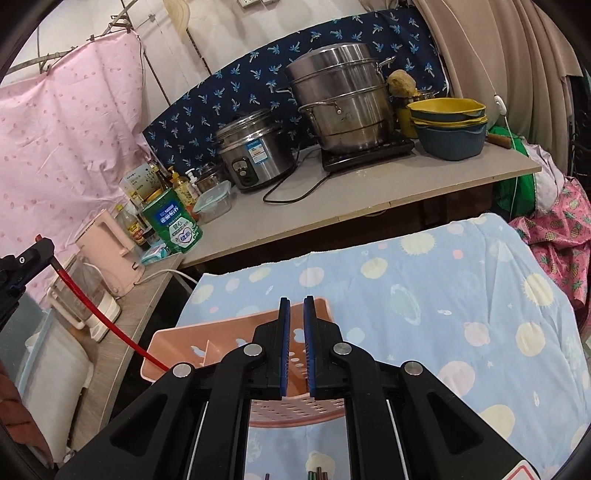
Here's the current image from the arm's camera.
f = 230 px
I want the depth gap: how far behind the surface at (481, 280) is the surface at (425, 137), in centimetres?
23.9
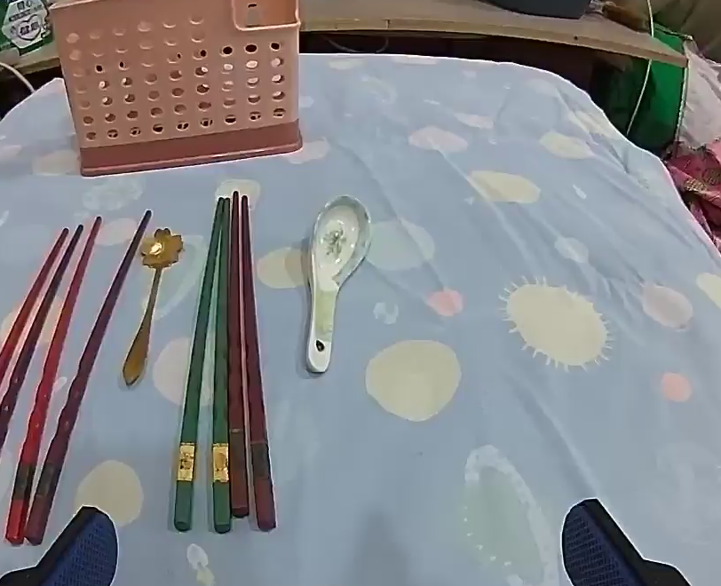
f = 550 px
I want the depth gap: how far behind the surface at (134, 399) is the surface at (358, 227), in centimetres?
9.5
